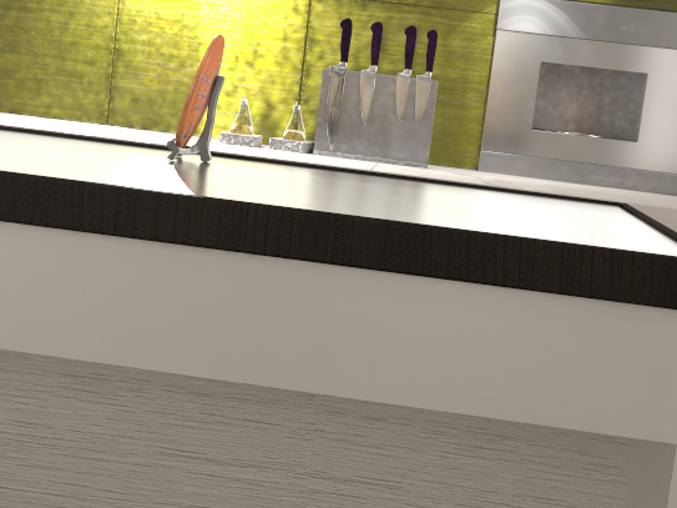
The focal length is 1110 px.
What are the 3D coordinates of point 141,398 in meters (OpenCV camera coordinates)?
(-0.25, 0.19, 1.43)

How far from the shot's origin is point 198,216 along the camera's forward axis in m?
1.17

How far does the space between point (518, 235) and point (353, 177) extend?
535mm

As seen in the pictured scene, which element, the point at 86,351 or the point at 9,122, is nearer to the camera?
the point at 86,351

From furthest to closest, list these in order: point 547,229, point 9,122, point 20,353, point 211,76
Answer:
point 9,122 > point 211,76 > point 20,353 > point 547,229

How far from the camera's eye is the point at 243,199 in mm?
1242

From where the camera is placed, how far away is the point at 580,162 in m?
2.90

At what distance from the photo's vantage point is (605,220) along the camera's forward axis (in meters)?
1.50

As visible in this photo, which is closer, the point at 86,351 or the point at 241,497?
the point at 86,351

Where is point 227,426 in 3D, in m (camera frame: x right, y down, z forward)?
(-0.14, 0.22, 1.42)

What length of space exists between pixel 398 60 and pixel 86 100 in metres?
0.86

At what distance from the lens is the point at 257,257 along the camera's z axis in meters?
1.18

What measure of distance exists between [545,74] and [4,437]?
6.14 ft

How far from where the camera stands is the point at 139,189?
118cm

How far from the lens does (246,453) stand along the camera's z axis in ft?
4.68

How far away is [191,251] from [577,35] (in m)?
1.93

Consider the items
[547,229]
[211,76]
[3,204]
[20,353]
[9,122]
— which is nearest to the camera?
[3,204]

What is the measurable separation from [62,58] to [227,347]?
2.02m

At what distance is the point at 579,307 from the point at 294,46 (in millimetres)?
1926

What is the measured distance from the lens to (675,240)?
4.41 feet

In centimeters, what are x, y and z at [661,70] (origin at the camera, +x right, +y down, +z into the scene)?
(84, -48, 285)

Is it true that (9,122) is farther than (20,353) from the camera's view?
Yes

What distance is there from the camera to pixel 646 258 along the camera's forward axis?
3.73 feet
